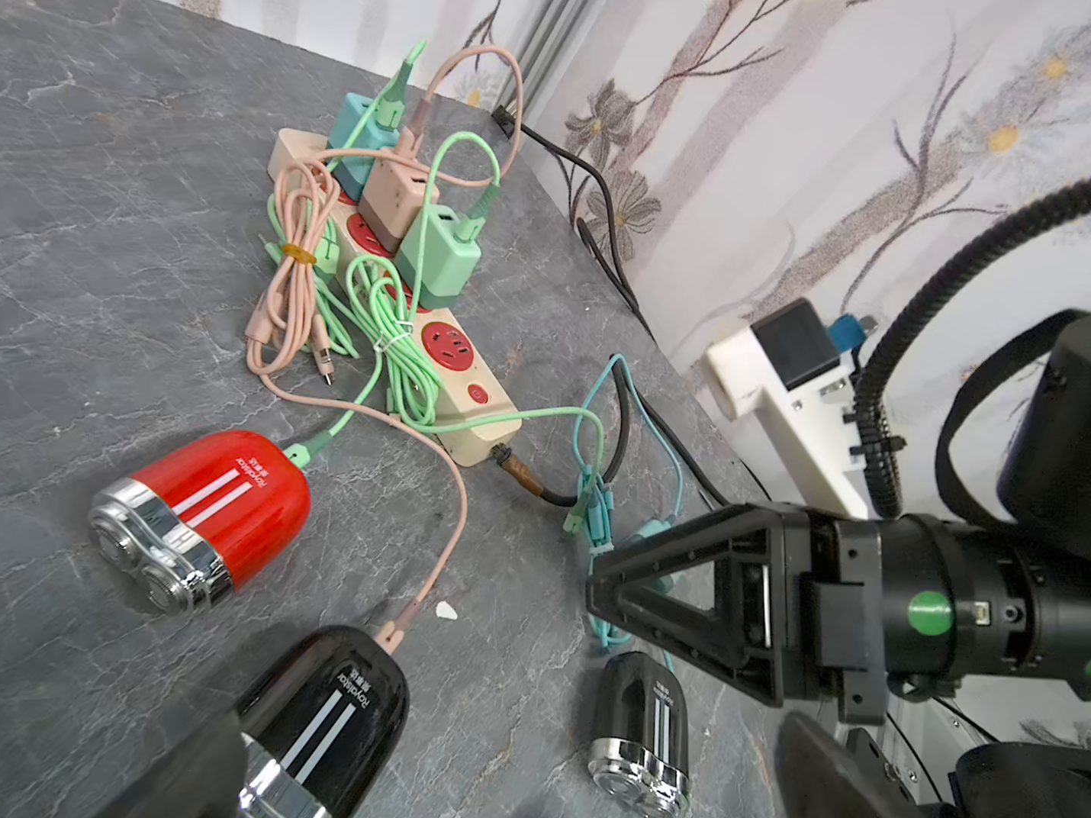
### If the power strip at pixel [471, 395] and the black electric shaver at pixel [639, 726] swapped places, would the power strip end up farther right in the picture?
yes

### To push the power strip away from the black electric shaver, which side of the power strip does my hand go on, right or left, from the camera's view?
right

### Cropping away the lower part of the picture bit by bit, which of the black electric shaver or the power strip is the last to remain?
the power strip

